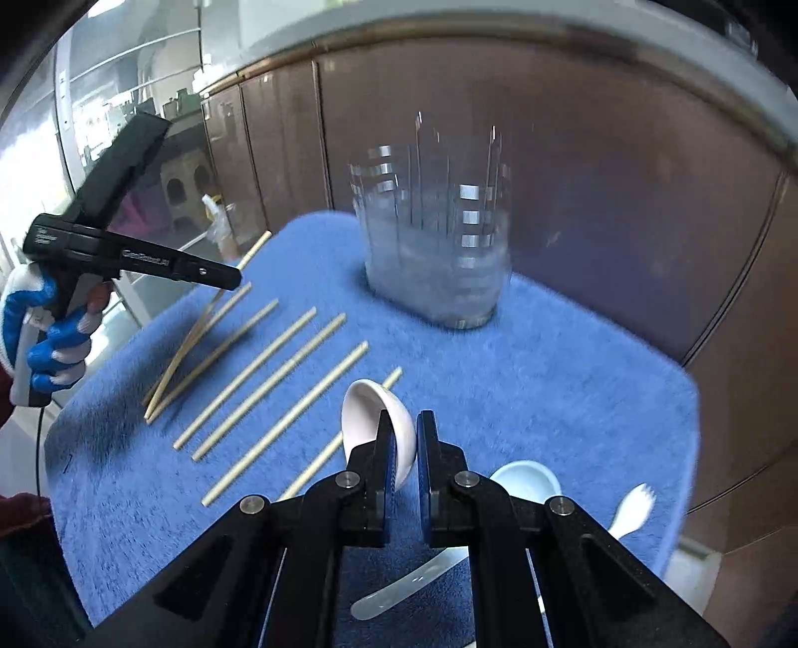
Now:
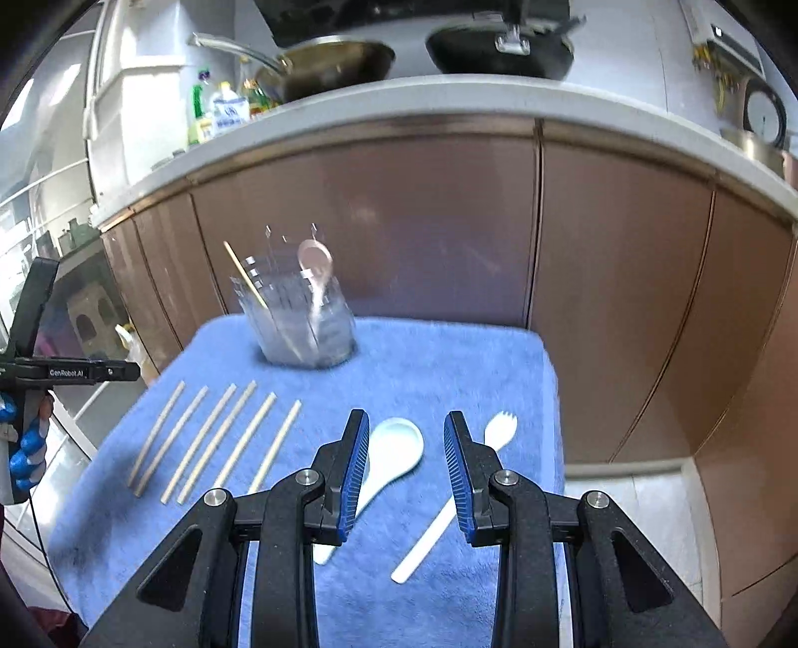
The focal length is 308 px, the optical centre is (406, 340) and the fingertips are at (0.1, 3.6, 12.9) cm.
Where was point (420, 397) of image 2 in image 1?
[564, 424]
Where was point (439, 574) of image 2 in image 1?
out of view
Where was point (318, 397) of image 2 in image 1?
[428, 371]
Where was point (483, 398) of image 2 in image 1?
[631, 454]
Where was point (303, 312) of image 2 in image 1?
[441, 243]
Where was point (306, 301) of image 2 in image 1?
[450, 231]
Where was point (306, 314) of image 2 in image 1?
[445, 248]
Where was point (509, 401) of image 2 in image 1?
[654, 470]
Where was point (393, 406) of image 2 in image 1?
[527, 427]
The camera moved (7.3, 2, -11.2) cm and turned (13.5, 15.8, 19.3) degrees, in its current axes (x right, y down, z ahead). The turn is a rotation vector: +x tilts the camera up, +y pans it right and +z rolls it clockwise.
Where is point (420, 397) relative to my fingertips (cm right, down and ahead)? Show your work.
Match in image 1: (564, 424)
Lens distortion: too large to triangulate
Depth ≈ 34.0 cm
Right of the camera = (x − centre x) × depth / focal length = (420 − 406) × 34.0 / 308 = 1.5 cm
Down from the camera = (y − centre y) × depth / focal length = (397 − 340) × 34.0 / 308 = 6.3 cm
Offset = (right, down, depth) − fingertips = (1.5, 6.3, 34.0) − (0.1, 3.6, 12.9) = (1.4, 2.7, 21.1) cm
Between the fingers? no
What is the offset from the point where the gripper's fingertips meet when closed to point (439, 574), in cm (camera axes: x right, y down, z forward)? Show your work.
Match in image 1: out of view, so can't triangulate
Depth ≈ 18.1 cm
Right of the camera ≈ 2.5 cm
Down from the camera ≈ 17.7 cm
Offset = (right, down, depth) − fingertips = (2.5, 17.7, 18.1) − (0.1, 3.6, 12.9) = (2.4, 14.1, 5.2) cm
Between the fingers? no
